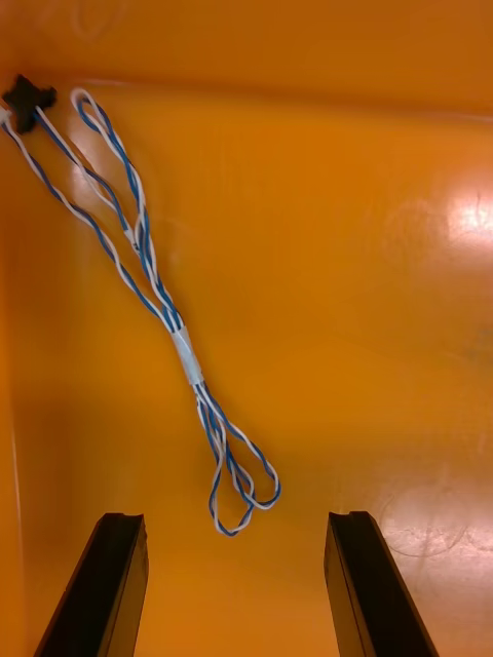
Give me the depth of the surface at (399, 402). In cm, please. -> roughly 13.6 centimetres
Give me the depth of the surface at (319, 107). In cm, please. -> roughly 11.4 centimetres
Give me the depth of the surface at (447, 628). In cm, please. -> roughly 16.1 centimetres
